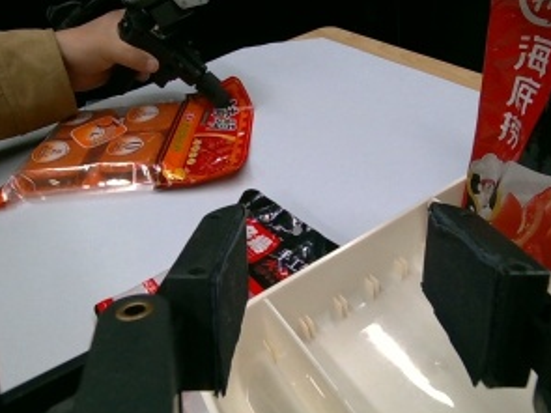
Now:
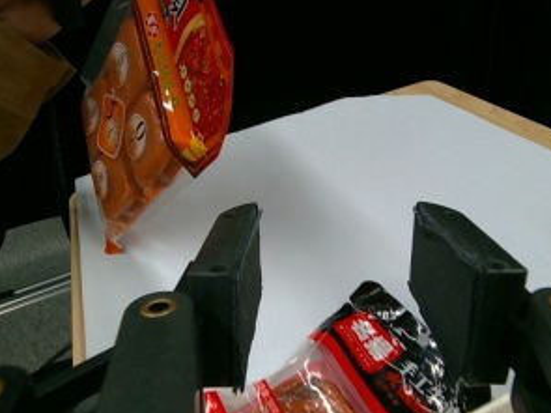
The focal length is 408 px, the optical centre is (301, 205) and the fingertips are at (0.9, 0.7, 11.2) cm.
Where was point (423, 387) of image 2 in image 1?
[295, 266]
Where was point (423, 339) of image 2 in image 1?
[296, 229]
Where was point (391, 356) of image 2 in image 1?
[270, 247]
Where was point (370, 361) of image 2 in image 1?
[252, 254]
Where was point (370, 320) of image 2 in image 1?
[253, 223]
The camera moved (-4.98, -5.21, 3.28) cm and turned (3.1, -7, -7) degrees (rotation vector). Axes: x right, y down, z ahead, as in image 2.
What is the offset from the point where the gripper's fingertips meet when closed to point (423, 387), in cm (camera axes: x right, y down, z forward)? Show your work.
Same point in image 1: (295, 266)
Lens distortion: small
Corrected for the turn = (295, 266) rotated by (-3.1, 7, 7) degrees = (336, 291)
Parallax in y = 291 - 387 = -96 px
Pixels from centre = 291 - 205 = 86 px
Depth = (focal length * move down - pixels from centre * move ahead) / parallax = (408 * (-5.21) - 86 * 3.28) / (-96) = (-2125.68 - 282.08) / (-96) = -2407.76 / (-96) = 25.1 cm
Right of the camera = (x - centre x) * depth / focal length = (423 - 301) * 25.1 / 408 = 7.5 cm
Down from the camera = (y - centre y) * depth / focal length = (387 - 205) * 25.1 / 408 = 11.2 cm
Offset = (right, down, depth) - fingertips = (7.5, 11.2, 25.1) - (0.9, 0.7, 11.2) = (6.6, 10.5, 13.9) cm
Between the fingers? no
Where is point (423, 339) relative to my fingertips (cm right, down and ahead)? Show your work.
Same point in image 1: (296, 229)
Lens distortion: small
Corrected for the turn = (296, 229) rotated by (-3.1, 7, 7) degrees = (342, 254)
Parallax in y = 254 - 339 = -85 px
Pixels from centre = 254 - 205 = 49 px
Depth = (focal length * move down - pixels from centre * move ahead) / parallax = (408 * (-5.21) - 49 * 3.28) / (-85) = (-2125.68 - 160.72) / (-85) = -2286.4 / (-85) = 26.9 cm
Right of the camera = (x - centre x) * depth / focal length = (423 - 301) * 26.9 / 408 = 8.0 cm
Down from the camera = (y - centre y) * depth / focal length = (339 - 205) * 26.9 / 408 = 8.8 cm
Offset = (right, down, depth) - fingertips = (8.0, 8.8, 26.9) - (0.9, 0.7, 11.2) = (7.1, 8.1, 15.7) cm
Between the fingers? no
